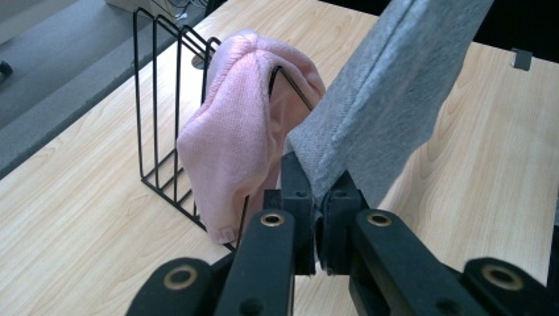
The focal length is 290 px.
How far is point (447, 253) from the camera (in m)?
0.29
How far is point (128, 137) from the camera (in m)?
0.40
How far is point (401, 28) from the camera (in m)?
0.09
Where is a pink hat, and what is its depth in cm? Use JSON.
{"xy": [244, 138], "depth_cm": 18.7}
